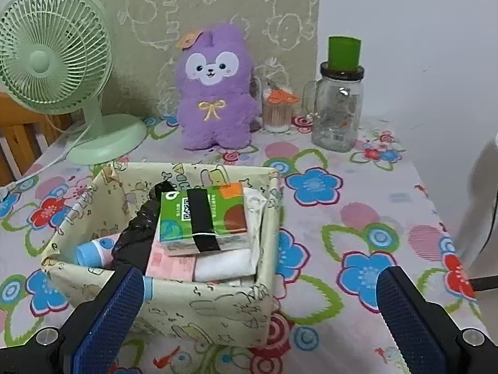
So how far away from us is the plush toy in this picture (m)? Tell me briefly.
0.510 m, roughly.
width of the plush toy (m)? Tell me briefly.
Just about 0.126 m.
